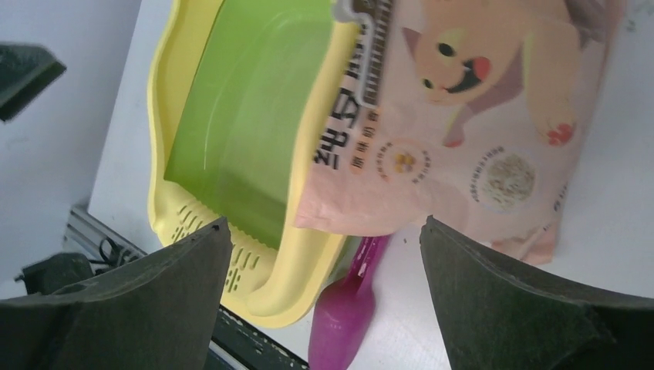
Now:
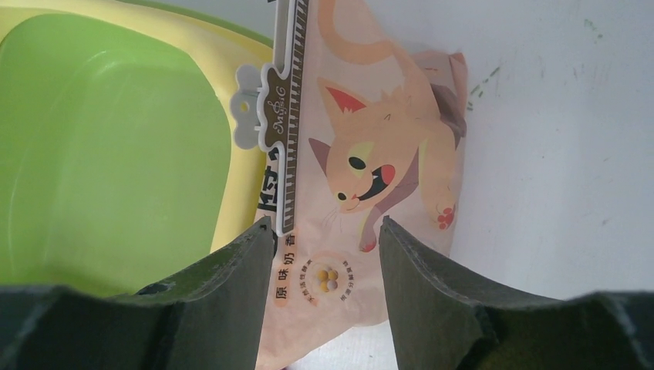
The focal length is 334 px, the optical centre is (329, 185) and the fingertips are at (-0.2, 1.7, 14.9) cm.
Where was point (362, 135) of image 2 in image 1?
[454, 21]
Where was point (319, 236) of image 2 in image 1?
[402, 121]
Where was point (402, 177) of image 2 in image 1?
[501, 75]
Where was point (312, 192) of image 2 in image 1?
[400, 77]
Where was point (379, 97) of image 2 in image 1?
out of view
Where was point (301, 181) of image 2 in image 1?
[389, 64]
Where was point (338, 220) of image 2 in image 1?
[423, 110]
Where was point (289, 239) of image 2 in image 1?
[372, 115]
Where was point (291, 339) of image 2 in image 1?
[359, 204]
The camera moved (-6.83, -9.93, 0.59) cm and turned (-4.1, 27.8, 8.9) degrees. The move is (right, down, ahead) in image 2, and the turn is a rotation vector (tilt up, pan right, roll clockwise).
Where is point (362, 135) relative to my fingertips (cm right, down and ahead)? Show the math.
Same point in image 1: (454, 21)
Lens distortion: small
Corrected for the turn = (454, 21) rotated by (4.1, -27.8, -8.9) degrees = (260, -7)
Shift in y = -7 - 135 = -142 px
Pixels from centre = -7 - 185 = -192 px
Depth = (focal length * move down - pixels from centre * move ahead) / shift = (334 * (-9.93) - (-192) * 0.59) / (-142) = (-3316.62 - (-113.28)) / (-142) = -3203.34 / (-142) = 22.6 cm
Right of the camera = (x - centre x) * depth / focal length = (362 - 329) * 22.6 / 334 = 2.2 cm
Down from the camera = (y - centre y) * depth / focal length = (135 - 185) * 22.6 / 334 = -3.4 cm
Offset = (right, down, depth) - fingertips = (2.2, -3.4, 22.6) - (-0.2, 1.7, 14.9) = (2.4, -5.1, 7.7) cm
Between the fingers? no
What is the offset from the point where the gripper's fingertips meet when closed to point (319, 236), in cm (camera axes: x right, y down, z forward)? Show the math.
Same point in image 1: (402, 121)
Lens distortion: small
Corrected for the turn = (402, 121) rotated by (4.1, -27.8, -8.9) degrees = (224, 96)
Shift in y = 96 - 236 = -140 px
Pixels from centre = 96 - 185 = -89 px
Depth = (focal length * move down - pixels from centre * move ahead) / shift = (334 * (-9.93) - (-89) * 0.59) / (-140) = (-3316.62 - (-52.51)) / (-140) = -3264.11 / (-140) = 23.3 cm
Right of the camera = (x - centre x) * depth / focal length = (319 - 329) * 23.3 / 334 = -0.7 cm
Down from the camera = (y - centre y) * depth / focal length = (236 - 185) * 23.3 / 334 = 3.6 cm
Offset = (right, down, depth) - fingertips = (-0.7, 3.6, 23.3) - (-0.2, 1.7, 14.9) = (-0.5, 1.9, 8.4) cm
Between the fingers? no
